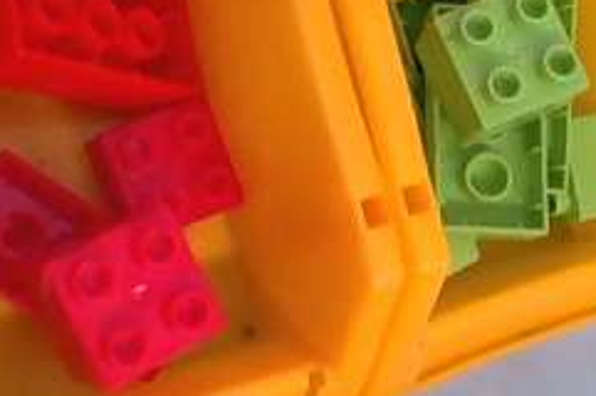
1. If this photo were flipped left to right, which half would the lime green lego @ (498, 53) appear in, right or left?
left
2. Tapping the lime green lego @ (498, 53) on its right edge sends it which way, away from the centre or toward the centre of the image?
toward the centre
